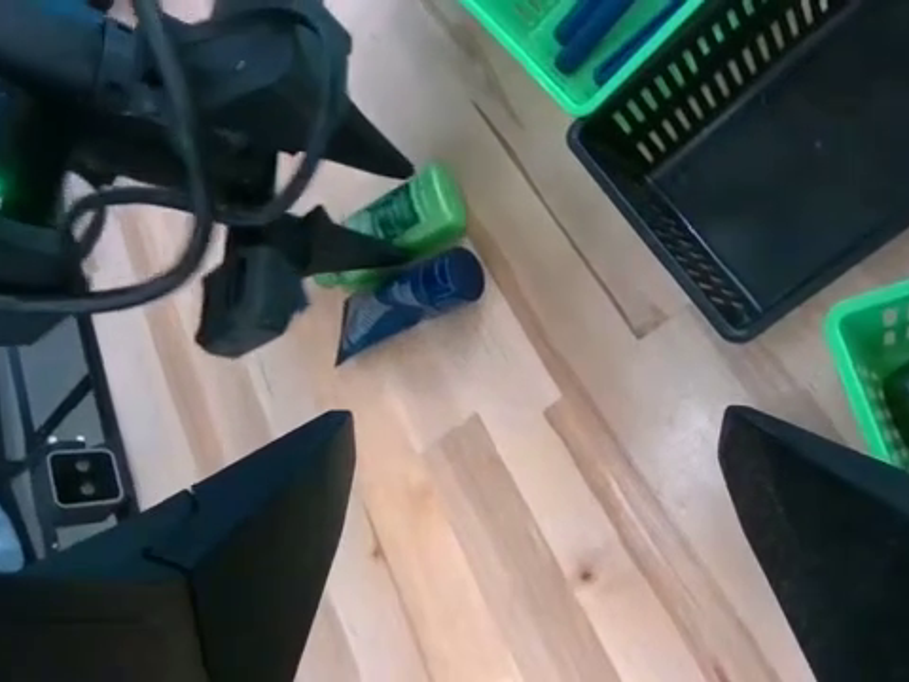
Query: Should the black basket at (813, 114) go left or right if it is to be horizontally centred in this photo?
Result: left
Query: From the camera's view, to reach the black basket at (813, 114), which way must the dark blue tube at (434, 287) travel horizontally?
Result: right
Query: In the wrist camera image, does the black basket at (813, 114) need to be moved right or left to be at the green bottle?
Result: left
Query: The green bottle is the goal: which vertical direction on screen gets the black basket at (813, 114) there?
Result: down
Query: Does pushing the gripper 0.1 m ahead make its fingertips overshoot the dark blue tube? Return a boolean.
Result: false
